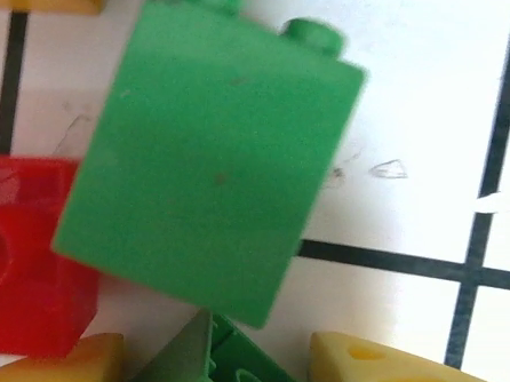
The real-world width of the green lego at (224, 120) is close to 30 mm.
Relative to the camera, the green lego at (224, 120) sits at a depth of 60 mm.
